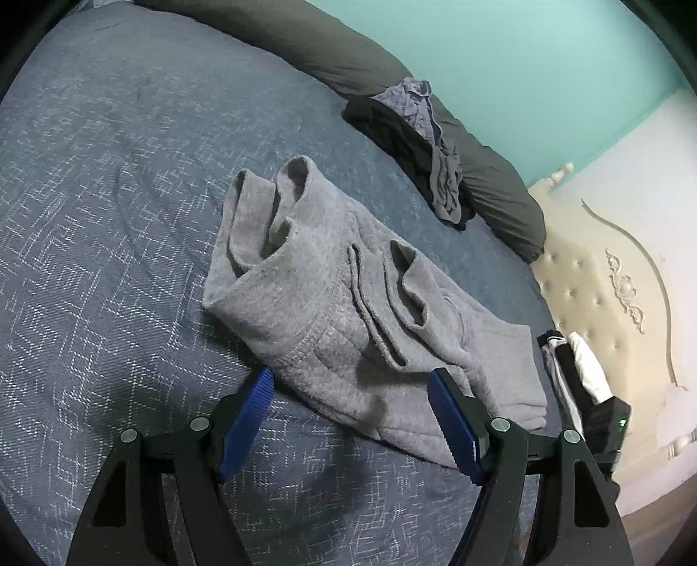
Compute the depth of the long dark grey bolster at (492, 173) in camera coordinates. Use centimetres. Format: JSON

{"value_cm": 75}

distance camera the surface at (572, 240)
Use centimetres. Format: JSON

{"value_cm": 85}

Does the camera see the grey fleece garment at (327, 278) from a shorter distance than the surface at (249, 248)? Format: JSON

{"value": true}

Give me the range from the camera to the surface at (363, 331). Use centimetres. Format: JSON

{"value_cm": 13}

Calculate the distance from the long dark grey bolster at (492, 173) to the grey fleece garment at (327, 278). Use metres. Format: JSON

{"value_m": 0.89}

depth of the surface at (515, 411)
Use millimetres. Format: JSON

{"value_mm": 303}

